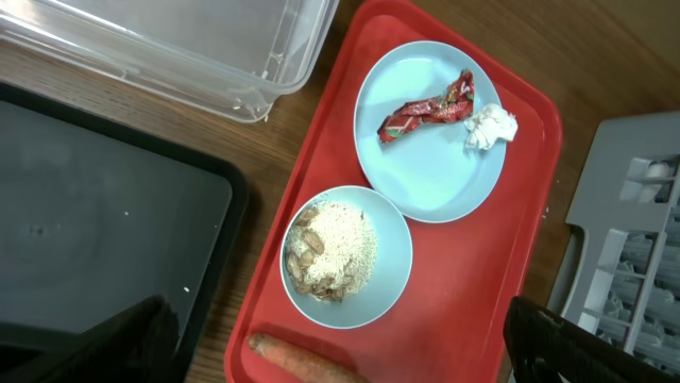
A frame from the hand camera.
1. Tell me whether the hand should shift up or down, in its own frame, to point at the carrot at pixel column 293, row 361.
Shift down.
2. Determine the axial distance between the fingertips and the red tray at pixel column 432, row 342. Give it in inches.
7.6 in along the approach axis.
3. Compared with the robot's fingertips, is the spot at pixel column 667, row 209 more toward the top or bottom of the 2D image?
The spot at pixel column 667, row 209 is nearer the top of the 2D image than the robot's fingertips.
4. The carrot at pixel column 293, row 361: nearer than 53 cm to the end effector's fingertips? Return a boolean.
True
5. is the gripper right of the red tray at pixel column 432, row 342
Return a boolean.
False
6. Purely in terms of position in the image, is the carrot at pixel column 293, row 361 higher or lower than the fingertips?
In the image, the carrot at pixel column 293, row 361 appears lower than the fingertips.
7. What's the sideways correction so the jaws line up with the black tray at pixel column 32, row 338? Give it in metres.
I'd say 0.222 m to the left.
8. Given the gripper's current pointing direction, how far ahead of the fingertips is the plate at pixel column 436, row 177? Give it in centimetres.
27.0 cm from the fingertips.
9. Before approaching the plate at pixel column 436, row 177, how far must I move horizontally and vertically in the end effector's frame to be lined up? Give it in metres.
It's 0.103 m to the right and 0.076 m down in the gripper's frame.
